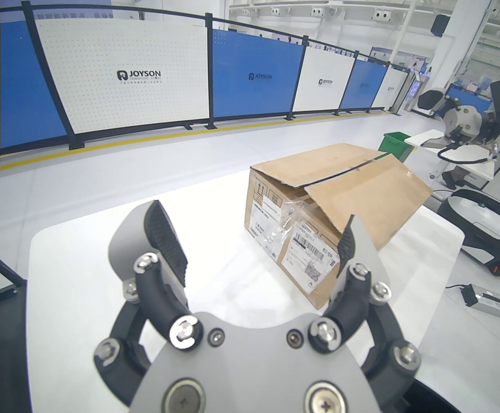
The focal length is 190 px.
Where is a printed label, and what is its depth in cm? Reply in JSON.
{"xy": [309, 258], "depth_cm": 29.1}
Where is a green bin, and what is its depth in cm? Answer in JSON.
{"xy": [393, 144], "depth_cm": 174.4}
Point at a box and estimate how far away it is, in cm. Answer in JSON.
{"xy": [302, 198], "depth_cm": 29.3}
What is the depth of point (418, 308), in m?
0.346
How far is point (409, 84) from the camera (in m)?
4.120
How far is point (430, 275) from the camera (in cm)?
40.7
